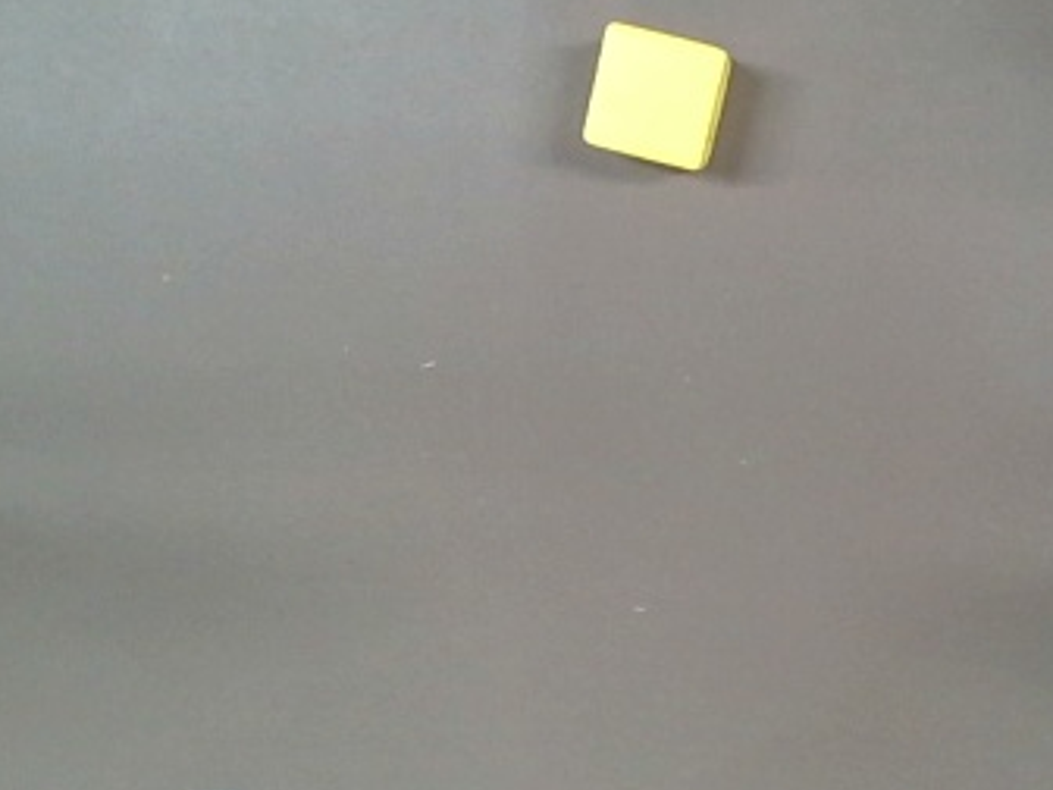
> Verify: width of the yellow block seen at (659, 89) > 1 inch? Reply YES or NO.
YES
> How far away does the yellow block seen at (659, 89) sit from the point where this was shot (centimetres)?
approx. 48.8 centimetres
